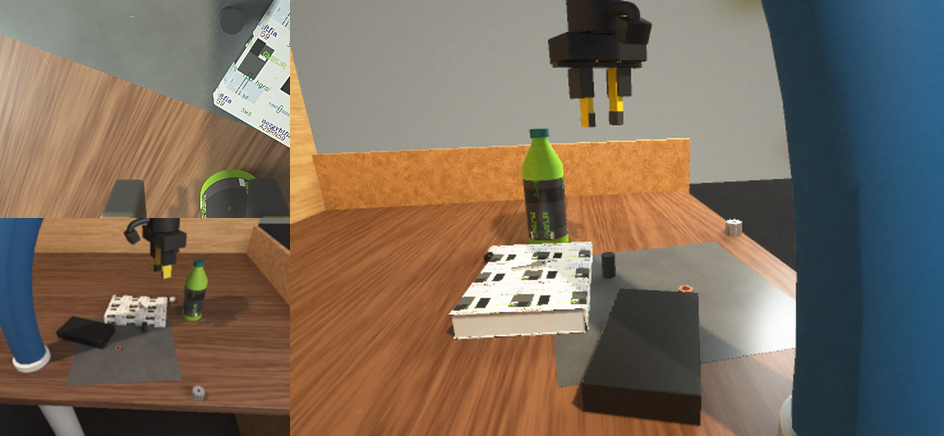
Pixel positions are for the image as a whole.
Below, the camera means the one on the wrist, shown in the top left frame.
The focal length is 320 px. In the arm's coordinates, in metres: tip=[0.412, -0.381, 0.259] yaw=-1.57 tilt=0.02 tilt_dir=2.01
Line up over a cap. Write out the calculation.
Cap: at (231, 20)
Going straight down, the gripper lands at: (198, 67)
Offset right in the image ≈ 0.025 m
Offset up in the image ≈ 0.043 m
Image right, in the arm's axes = (cos(yaw), sin(yaw)) = (cos(-1.57), sin(-1.57)) = (0.001, -1.000)
Image up, in the arm's axes = (-sin(yaw), cos(yaw)) = (1.000, 0.001)
Move = offset right * image right + offset up * image up = 0.025 * (0.001, -1.000) + 0.043 * (1.000, 0.001) = (0.043, -0.025) m
Goal = tip + move = (0.412, -0.381) + (0.043, -0.025) = (0.455, -0.406) m
Length of the move = sqrt(0.043^2 + (-0.025)^2) = 0.050 m
Lined up to begin with (within 0.02 m)? 0.050 >= 0.02, so no
